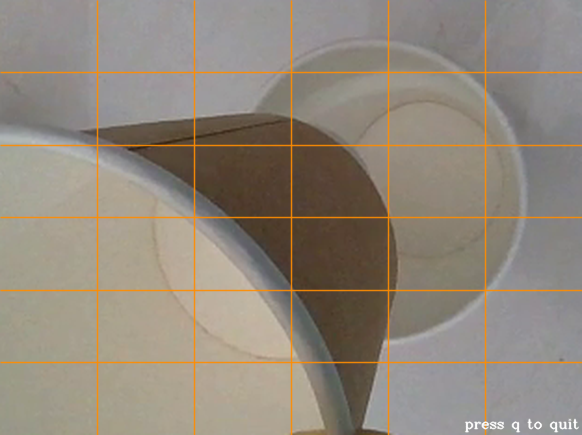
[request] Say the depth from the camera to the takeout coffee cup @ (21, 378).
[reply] 14.4cm
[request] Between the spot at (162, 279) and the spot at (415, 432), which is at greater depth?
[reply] The spot at (415, 432)
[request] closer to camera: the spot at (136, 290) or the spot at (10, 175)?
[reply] The spot at (10, 175)
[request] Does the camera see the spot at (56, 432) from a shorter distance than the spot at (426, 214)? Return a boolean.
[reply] True
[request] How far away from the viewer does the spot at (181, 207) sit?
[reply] 8.4cm
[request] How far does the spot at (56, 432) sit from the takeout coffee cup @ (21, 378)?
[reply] 1.3cm
